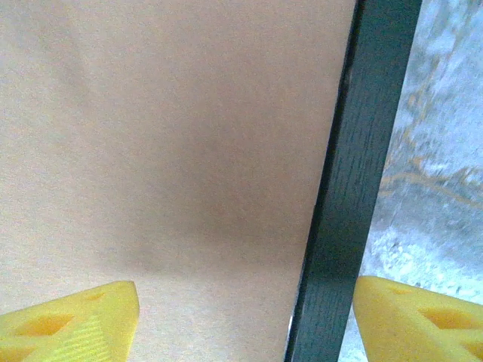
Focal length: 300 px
[request] Determine the left-right offset of the board @ (166, 136) from the fingertips. (in centimeters)
[reply] Left by 3.2 cm.
[request] For the tool to point directly at the board @ (166, 136), does it move up or down in the camera picture?
[reply] Up.
[request] Forward distance along the gripper's axis, fingertips to the board @ (166, 136), in centimeters?
[reply] 4.6 cm.
